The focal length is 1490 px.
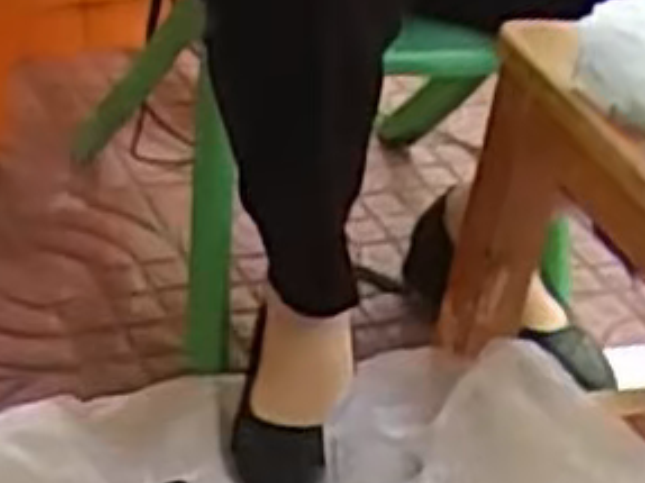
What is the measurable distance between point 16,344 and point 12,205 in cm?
18.8

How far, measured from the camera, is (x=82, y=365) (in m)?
1.110

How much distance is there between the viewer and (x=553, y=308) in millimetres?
1176

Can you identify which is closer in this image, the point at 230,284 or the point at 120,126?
the point at 230,284

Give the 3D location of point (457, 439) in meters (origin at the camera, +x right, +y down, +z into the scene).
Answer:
(0.065, 0.095, 0.715)

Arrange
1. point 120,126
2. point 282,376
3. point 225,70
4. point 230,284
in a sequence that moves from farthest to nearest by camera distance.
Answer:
point 120,126 → point 230,284 → point 282,376 → point 225,70

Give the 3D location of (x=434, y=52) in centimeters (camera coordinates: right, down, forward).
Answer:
(8.2, -13.8, 108.5)

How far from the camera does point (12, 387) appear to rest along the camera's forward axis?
3.517 ft

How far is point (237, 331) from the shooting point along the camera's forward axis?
119.7 centimetres

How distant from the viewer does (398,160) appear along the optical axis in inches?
56.73

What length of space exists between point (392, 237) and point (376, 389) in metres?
0.535

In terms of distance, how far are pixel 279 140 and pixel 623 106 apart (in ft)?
1.124

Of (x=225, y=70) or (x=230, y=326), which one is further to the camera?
(x=230, y=326)

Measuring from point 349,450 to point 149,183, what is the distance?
0.577 metres

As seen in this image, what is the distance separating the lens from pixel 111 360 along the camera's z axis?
1.124 m

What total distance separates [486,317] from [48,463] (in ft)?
1.027

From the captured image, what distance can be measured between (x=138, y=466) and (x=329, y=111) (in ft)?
0.887

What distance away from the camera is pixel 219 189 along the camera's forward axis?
1.139 m

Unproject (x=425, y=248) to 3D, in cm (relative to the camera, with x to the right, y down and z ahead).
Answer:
(8.7, 0.6, 125.0)

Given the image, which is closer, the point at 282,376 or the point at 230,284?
the point at 282,376

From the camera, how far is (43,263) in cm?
122.2

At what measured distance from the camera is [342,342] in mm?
990

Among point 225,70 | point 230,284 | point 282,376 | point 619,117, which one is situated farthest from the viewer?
point 230,284
